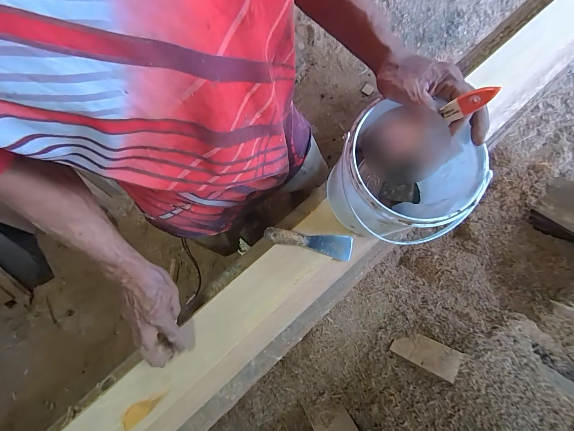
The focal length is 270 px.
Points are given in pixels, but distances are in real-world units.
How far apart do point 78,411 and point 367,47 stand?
0.78 m

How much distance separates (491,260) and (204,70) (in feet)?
4.30

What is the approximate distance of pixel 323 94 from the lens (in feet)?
4.69

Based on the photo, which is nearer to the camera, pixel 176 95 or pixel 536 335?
pixel 176 95

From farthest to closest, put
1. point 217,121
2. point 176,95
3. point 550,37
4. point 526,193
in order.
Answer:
point 526,193 → point 550,37 → point 217,121 → point 176,95

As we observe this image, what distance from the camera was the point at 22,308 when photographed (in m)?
1.23

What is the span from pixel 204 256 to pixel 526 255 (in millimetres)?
1319

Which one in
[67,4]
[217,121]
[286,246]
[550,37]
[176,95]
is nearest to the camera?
[67,4]

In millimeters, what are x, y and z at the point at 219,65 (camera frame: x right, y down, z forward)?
(-50, -112, 204)

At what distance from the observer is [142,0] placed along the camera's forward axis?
0.484 feet

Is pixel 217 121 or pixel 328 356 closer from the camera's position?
pixel 217 121

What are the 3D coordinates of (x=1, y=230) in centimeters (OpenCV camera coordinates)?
(-122.4, 6.5, 117.2)

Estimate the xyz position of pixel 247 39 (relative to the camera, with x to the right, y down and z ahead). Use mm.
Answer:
(-30, -135, 210)

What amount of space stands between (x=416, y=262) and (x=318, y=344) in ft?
1.77

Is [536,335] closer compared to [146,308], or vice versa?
[146,308]

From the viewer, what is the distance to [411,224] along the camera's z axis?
34.3 cm

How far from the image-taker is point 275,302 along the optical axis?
50.7 cm

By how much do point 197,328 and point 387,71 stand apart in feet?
1.66

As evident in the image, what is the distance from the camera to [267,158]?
1.187 ft

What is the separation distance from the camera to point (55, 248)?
129.1cm

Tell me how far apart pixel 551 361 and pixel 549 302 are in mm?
215

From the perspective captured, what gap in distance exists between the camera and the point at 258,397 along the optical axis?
0.90 metres

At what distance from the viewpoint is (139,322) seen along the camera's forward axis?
420 mm
